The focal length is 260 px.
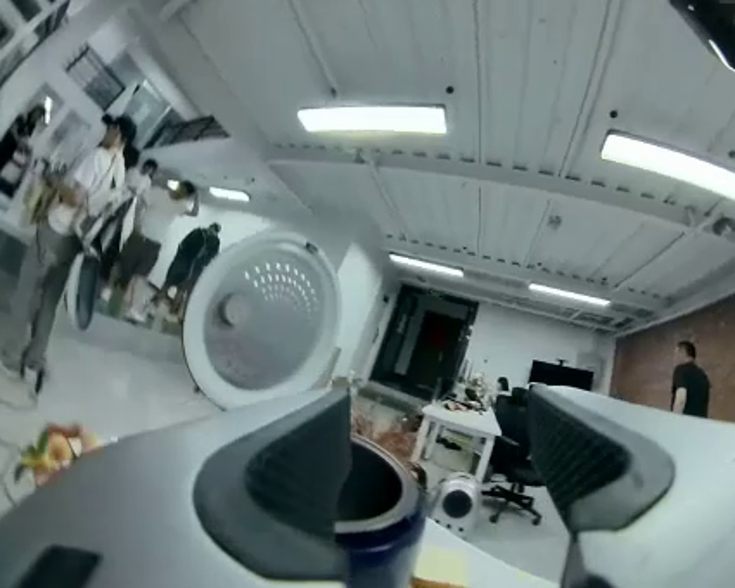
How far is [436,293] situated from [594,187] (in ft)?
12.362

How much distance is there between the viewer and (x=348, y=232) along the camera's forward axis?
3743 mm

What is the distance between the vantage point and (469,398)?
277.0cm

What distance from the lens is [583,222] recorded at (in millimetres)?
1990

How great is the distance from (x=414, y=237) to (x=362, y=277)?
102.9 centimetres

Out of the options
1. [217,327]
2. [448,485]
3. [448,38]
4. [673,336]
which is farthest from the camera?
[673,336]

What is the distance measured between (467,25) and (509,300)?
4.327m

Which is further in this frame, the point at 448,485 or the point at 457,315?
the point at 457,315

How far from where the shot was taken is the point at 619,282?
2.549 metres

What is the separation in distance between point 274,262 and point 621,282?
13.530 ft

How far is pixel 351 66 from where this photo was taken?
5.230 ft

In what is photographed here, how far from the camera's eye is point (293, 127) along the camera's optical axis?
2.571 m

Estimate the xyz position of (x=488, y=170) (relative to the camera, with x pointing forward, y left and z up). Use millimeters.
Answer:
(1925, -1006, 1076)

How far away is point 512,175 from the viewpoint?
71.95 inches

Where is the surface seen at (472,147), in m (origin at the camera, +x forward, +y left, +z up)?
(1.862, -0.838, 1.240)

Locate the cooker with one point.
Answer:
[376, 517]

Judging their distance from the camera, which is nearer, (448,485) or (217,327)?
(217,327)

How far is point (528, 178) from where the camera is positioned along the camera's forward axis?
5.790 ft
